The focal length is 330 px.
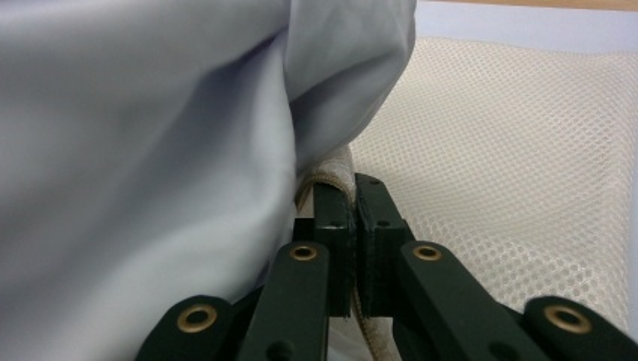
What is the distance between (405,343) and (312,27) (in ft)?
0.239

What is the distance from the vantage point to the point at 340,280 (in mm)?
79

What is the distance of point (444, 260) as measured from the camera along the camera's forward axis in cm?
6.7

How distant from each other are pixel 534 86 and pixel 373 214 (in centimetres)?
21.3

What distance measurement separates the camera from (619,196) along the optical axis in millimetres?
167

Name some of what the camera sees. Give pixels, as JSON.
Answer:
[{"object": "cream mesh bag", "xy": [512, 151]}, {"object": "white garment", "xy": [151, 151]}]

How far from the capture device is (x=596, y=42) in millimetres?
255

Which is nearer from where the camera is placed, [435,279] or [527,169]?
[435,279]

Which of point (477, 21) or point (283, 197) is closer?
point (283, 197)

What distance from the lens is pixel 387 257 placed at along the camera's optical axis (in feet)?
0.255

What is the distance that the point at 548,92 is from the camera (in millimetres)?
222

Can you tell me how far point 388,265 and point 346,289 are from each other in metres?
0.012

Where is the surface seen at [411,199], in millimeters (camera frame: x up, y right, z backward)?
(-11, 53, -186)

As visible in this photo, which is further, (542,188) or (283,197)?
(542,188)

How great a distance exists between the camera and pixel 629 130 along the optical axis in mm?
192

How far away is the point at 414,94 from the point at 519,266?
5.71 inches

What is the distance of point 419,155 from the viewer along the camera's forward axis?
8.23 inches

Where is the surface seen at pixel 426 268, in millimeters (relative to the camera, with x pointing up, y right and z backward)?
(-18, 21, -65)
